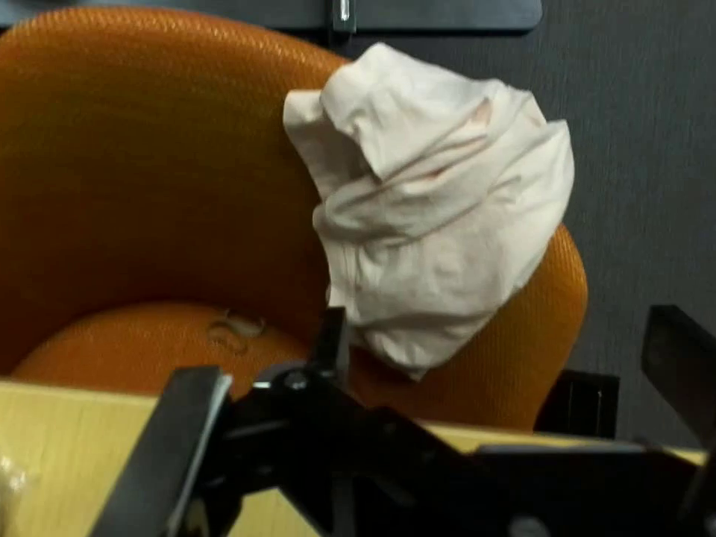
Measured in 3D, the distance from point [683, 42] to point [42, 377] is 157.0 centimeters.
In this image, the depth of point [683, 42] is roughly 136.5 centimeters.
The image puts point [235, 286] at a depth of 63.4 centimeters.
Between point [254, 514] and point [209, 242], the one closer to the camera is point [254, 514].
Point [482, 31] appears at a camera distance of 45.8 centimeters.
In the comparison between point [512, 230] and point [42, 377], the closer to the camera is point [512, 230].
